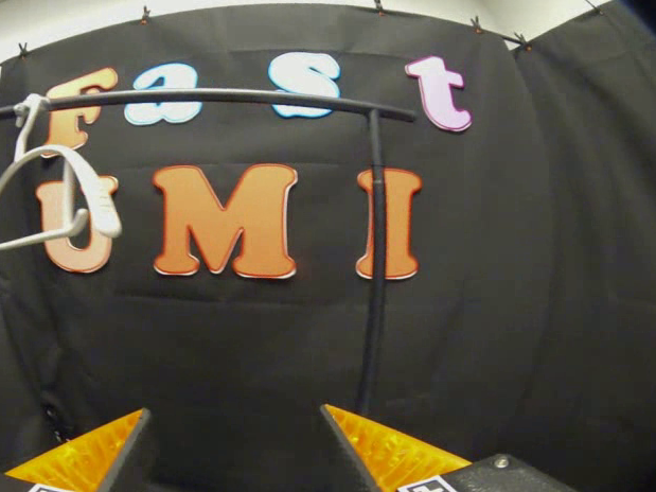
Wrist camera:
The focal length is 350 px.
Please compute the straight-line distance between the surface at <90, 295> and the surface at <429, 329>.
98.8 centimetres
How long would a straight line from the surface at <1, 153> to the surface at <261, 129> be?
89.7 centimetres
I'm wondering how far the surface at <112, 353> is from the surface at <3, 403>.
52.8 centimetres
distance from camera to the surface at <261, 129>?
80.5 centimetres
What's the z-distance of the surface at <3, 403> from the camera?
62.4 centimetres
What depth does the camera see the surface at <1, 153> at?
69.0 centimetres
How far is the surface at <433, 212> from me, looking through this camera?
84.6 centimetres
